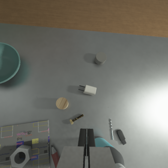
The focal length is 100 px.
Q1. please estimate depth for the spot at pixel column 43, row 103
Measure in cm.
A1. 29.4 cm

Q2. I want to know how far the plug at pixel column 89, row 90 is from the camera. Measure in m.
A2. 0.295 m

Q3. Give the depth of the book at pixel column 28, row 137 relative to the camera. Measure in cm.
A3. 25.7 cm

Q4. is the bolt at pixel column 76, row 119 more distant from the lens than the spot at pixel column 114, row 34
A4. no

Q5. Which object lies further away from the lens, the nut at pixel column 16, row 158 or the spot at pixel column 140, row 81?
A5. the spot at pixel column 140, row 81

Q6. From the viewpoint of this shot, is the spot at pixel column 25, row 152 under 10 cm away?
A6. no

